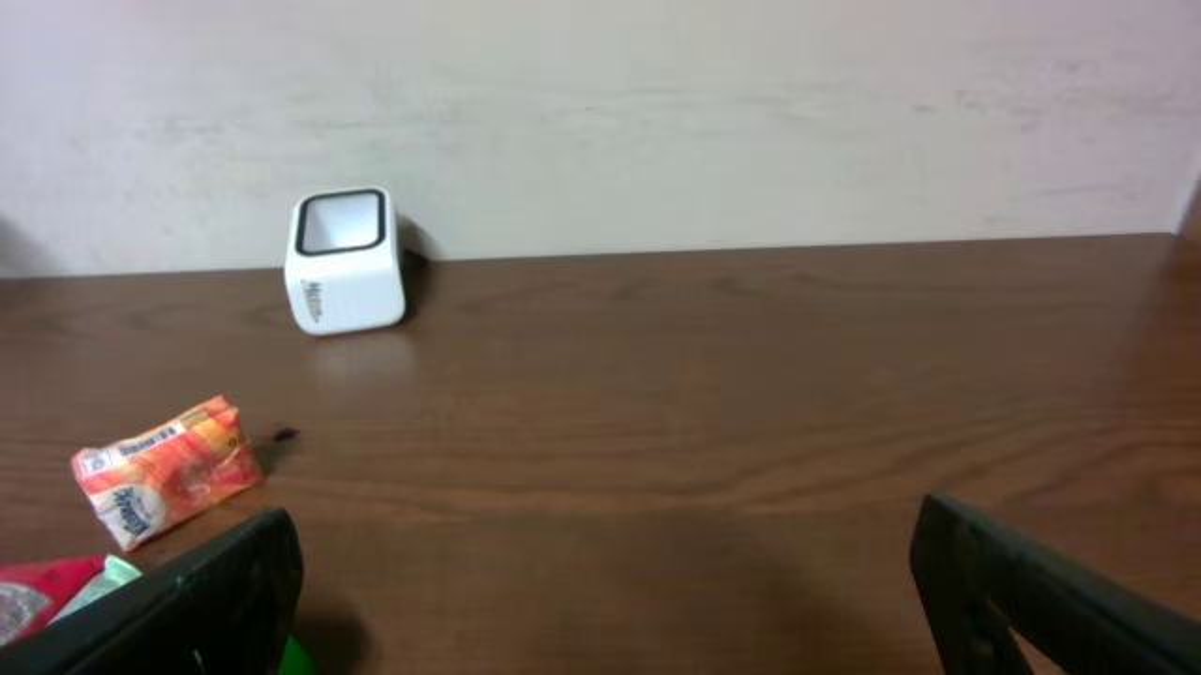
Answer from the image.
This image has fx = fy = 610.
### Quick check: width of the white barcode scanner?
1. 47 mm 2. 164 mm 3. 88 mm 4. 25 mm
3. 88 mm

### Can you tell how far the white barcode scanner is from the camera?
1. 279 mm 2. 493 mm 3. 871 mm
2. 493 mm

